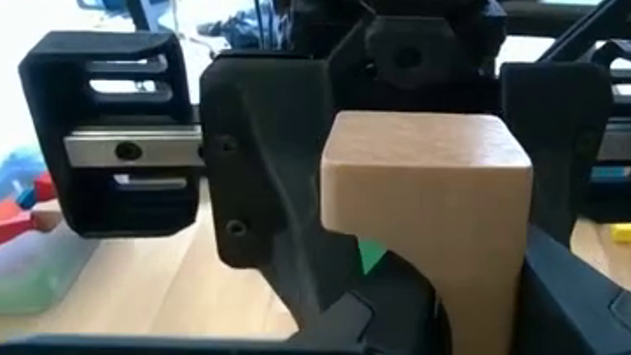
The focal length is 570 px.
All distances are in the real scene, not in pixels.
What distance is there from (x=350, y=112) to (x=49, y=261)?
469 millimetres

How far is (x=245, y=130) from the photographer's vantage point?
0.13 metres

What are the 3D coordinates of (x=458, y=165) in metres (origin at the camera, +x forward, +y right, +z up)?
(0.077, 0.020, 0.002)

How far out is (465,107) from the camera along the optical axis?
151 millimetres

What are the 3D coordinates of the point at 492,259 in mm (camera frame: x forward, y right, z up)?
(80, 26, -12)

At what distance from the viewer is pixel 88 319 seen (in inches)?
19.92

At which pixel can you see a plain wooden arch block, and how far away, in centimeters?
(425, 222), 8.0 centimeters

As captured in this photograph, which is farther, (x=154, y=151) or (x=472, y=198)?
(x=154, y=151)

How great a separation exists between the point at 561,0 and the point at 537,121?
72.7cm

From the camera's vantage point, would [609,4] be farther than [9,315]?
No

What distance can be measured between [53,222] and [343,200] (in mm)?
490

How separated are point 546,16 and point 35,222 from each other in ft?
2.14

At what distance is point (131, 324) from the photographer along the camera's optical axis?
0.49 m

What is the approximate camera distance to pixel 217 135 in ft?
0.44

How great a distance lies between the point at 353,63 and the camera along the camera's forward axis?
0.490 feet

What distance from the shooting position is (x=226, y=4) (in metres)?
2.97

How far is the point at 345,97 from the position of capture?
14.9 centimetres

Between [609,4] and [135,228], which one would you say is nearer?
[135,228]
